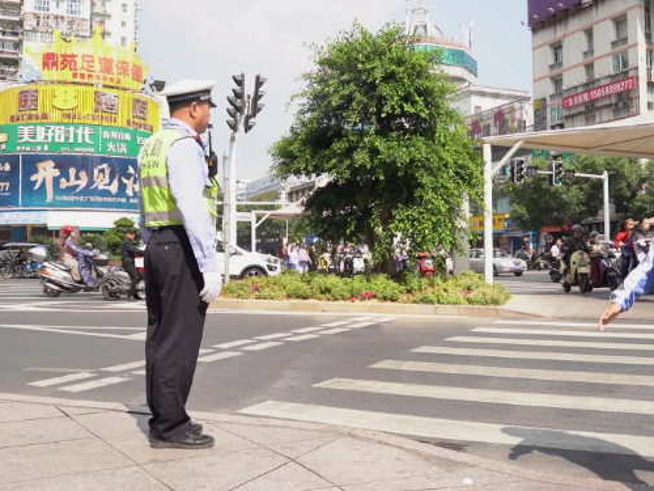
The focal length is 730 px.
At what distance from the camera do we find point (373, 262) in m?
14.6

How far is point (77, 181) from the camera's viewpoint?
5338 centimetres

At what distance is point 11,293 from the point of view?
20344 mm

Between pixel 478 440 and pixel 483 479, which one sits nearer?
pixel 483 479

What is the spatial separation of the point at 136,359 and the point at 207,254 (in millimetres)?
4232

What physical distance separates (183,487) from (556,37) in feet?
197

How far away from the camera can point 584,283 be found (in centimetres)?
1608

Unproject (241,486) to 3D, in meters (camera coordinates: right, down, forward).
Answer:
(-0.37, 1.05, 3.21)

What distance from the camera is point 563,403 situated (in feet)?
17.1

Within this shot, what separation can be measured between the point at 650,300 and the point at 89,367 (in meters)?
10.5

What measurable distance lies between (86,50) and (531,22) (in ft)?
114

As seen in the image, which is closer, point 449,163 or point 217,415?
point 217,415

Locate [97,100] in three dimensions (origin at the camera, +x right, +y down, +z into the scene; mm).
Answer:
(-16340, -10347, 52915)

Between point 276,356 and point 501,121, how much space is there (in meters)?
60.6

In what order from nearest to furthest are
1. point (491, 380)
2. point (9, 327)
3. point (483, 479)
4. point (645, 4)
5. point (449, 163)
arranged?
1. point (483, 479)
2. point (491, 380)
3. point (9, 327)
4. point (449, 163)
5. point (645, 4)

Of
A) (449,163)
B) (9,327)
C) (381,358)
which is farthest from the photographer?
(449,163)

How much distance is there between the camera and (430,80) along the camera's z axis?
1381 cm

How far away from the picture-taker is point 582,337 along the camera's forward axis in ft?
29.2

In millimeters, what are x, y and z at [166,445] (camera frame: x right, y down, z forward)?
(-825, 1033, 3818)

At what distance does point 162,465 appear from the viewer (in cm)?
353

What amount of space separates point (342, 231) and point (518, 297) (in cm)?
374

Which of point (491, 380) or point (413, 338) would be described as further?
point (413, 338)

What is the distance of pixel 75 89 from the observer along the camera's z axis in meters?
52.4
